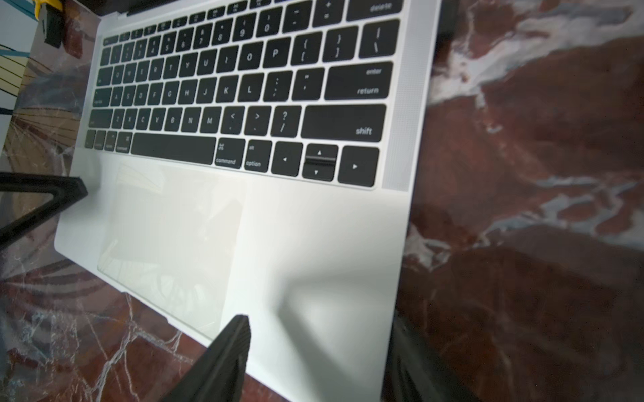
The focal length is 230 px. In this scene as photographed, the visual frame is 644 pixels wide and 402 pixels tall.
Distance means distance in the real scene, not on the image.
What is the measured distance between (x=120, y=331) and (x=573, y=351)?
0.262m

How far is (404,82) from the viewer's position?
9.5 centimetres

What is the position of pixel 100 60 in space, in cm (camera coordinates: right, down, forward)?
(-21.2, -12.6, 22.1)

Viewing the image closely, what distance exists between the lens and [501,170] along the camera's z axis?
8.7 centimetres

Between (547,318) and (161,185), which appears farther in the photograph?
(161,185)

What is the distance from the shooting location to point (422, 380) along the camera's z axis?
6.5 centimetres

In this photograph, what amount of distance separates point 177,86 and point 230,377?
0.173 meters

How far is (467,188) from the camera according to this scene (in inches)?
3.57

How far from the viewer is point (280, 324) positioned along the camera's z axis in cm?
11.1

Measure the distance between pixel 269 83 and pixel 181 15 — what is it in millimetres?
110

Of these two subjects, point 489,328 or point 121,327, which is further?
point 121,327

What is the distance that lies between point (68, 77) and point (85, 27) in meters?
0.058

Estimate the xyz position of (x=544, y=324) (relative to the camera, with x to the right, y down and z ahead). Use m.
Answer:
(0.079, 0.041, 0.078)

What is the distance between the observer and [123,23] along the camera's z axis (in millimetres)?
208

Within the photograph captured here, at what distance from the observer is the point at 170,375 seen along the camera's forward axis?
0.147 m

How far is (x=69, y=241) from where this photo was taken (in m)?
0.210
